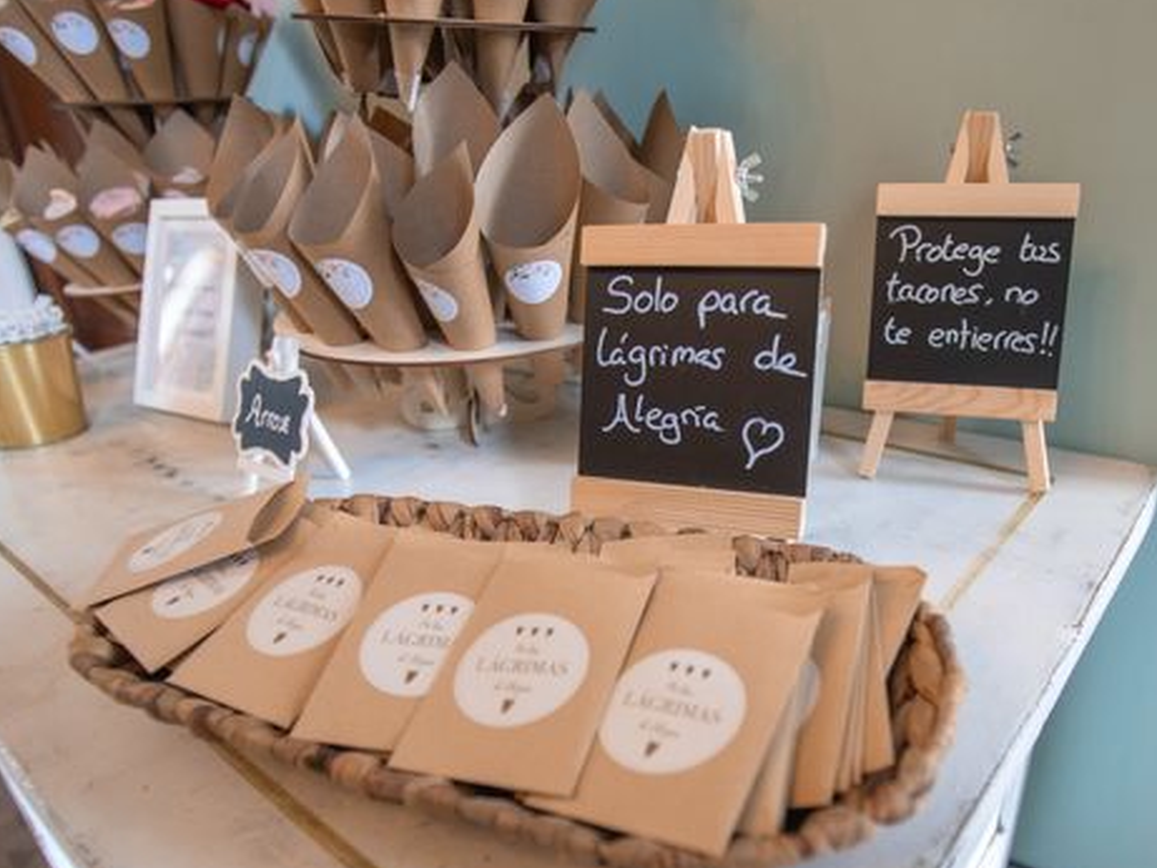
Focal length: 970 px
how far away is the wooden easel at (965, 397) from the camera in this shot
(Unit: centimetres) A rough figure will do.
Approx. 61 cm.
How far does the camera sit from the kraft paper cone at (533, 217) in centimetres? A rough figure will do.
Approx. 62 cm.
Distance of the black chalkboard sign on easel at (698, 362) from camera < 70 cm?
Yep.
